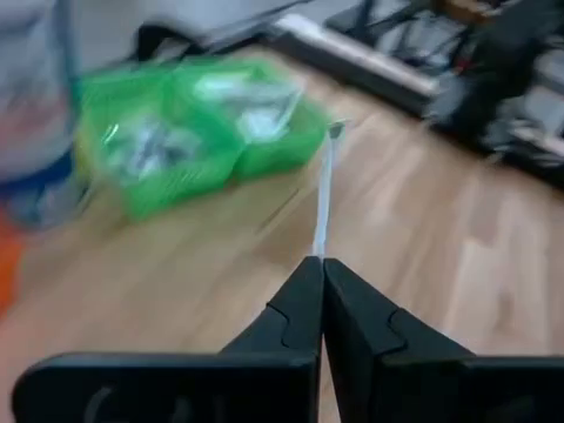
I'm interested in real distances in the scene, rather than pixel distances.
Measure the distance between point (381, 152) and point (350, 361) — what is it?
442mm

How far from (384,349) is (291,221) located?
0.308 meters

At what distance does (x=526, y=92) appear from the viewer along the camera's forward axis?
501mm

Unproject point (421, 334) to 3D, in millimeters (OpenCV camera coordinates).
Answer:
(24, 21, 64)

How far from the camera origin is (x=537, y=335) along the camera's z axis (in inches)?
13.06

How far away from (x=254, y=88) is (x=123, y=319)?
0.899ft

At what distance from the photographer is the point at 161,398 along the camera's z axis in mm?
35

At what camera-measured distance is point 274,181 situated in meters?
0.402

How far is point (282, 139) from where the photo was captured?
14.62 inches

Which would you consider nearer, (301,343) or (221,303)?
(301,343)

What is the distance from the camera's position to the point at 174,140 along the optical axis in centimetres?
38.0

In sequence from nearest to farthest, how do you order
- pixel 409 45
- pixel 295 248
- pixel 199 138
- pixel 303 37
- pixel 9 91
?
pixel 9 91
pixel 295 248
pixel 199 138
pixel 303 37
pixel 409 45

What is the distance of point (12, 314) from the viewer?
0.817ft

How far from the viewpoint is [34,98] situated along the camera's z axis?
225 mm

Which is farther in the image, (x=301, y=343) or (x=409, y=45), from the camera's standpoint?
(x=409, y=45)

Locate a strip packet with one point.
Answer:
[326, 193]

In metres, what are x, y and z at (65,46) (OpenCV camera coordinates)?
(-0.134, -0.102, 0.236)

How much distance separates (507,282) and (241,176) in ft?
0.937
